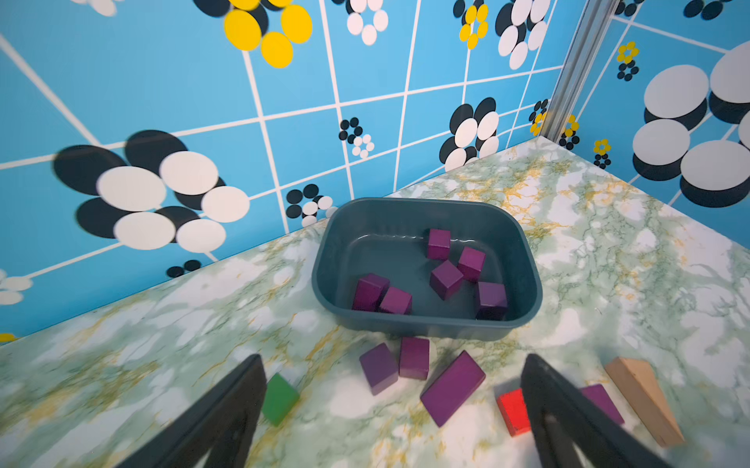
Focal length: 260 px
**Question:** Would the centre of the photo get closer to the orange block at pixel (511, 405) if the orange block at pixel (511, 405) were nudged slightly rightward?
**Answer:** no

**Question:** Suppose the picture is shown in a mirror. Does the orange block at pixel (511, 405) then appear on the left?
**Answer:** yes

